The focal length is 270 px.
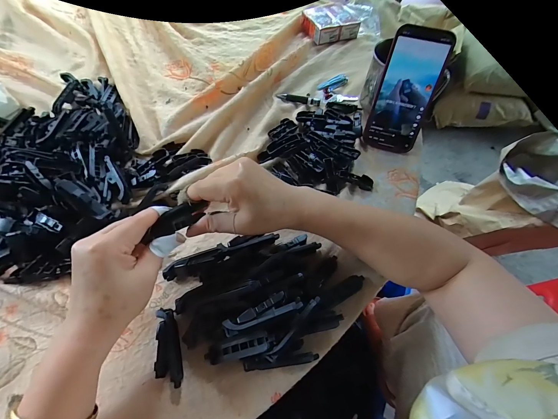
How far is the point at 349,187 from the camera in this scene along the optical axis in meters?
0.384

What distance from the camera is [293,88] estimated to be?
0.503 m

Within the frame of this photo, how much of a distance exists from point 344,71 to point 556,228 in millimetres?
827

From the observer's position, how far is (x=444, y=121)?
1623mm

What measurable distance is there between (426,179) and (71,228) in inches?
62.29

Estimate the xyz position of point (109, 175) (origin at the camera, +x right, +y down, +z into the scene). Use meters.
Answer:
(-0.230, -0.046, 0.368)

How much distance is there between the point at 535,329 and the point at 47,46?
34.94 inches

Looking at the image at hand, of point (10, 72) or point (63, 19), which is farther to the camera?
point (63, 19)

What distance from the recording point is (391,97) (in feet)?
1.311

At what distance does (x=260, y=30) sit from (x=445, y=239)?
0.595 m

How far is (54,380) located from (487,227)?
117.2cm

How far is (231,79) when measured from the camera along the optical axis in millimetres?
491

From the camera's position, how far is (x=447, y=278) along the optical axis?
0.918 feet

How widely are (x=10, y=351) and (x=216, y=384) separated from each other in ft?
0.715

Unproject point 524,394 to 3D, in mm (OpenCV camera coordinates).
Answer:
(168, 126, 185)

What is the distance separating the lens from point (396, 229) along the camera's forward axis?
281 millimetres

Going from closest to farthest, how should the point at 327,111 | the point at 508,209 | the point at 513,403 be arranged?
the point at 513,403 → the point at 327,111 → the point at 508,209

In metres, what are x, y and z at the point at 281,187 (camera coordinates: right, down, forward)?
(0.002, -0.022, 0.271)

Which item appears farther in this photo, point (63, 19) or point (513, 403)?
point (63, 19)

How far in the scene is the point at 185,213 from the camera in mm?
264

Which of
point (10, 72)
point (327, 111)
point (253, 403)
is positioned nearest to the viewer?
point (253, 403)

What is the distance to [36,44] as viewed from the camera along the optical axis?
0.586 m

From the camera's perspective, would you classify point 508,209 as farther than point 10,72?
Yes
